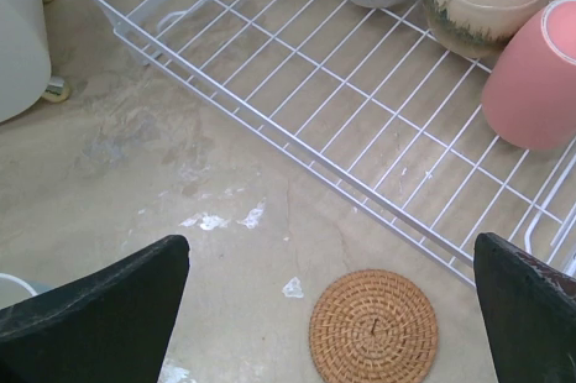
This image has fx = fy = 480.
Prompt: Check the distance from my fingertips to the pink mug at 558,67. I need it in m. Return JSON.
Response: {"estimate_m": 0.231}

Prompt: Does the TCP fall short of the dish rack at 346,85 after 0.2 m along its heading? Return JSON.
Response: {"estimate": true}

